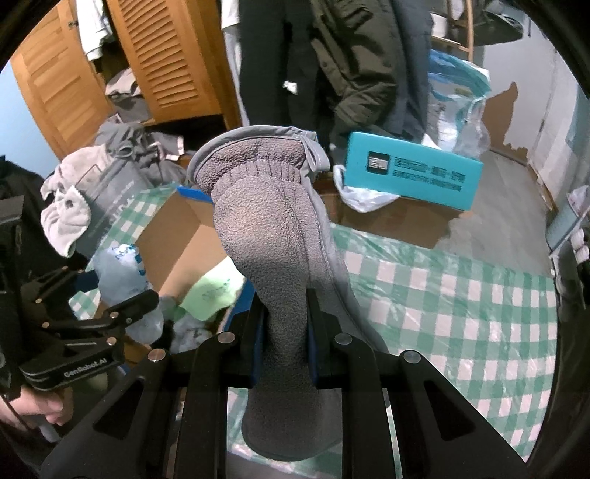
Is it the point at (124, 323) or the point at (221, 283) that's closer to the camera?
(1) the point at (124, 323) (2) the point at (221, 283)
(1)
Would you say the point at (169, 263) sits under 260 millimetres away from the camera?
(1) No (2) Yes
(1)
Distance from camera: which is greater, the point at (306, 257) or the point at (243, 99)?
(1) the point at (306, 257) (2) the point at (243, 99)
(2)
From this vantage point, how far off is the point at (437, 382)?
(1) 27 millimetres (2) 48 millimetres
(2)
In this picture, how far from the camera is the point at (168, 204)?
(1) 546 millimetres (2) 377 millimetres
(2)
